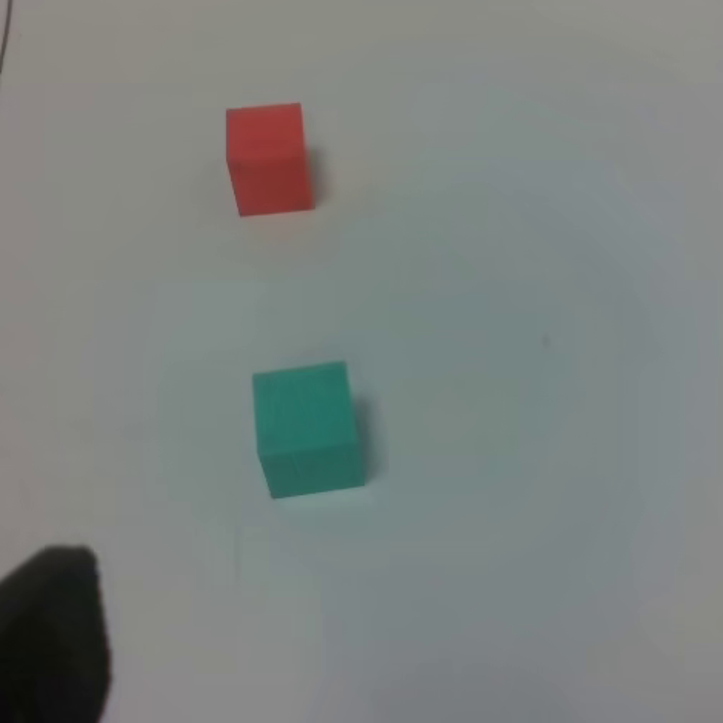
(1) Would the red cube at 268,157 go between two walls 90 mm apart? (yes/no)
Solution: yes
(2) Give an estimate of the distance between the green cube at 306,429 and the red cube at 268,157.
Solution: 166 mm
(3) How far off is the red cube at 268,157 from whoever took this picture?
Solution: 478 mm
